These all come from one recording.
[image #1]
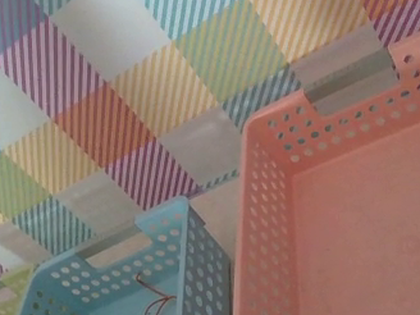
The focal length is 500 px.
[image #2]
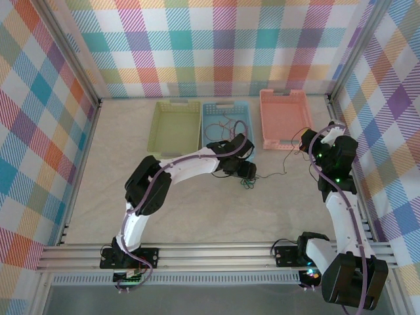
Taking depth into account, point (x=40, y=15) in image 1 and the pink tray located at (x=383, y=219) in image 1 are 37.8 centimetres apart.
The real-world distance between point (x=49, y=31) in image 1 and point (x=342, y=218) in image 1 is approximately 34.2 centimetres.
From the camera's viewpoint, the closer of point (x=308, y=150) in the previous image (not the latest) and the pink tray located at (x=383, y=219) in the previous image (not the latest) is the pink tray located at (x=383, y=219) in the previous image (not the latest).
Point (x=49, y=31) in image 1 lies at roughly 51.8 centimetres from the camera.
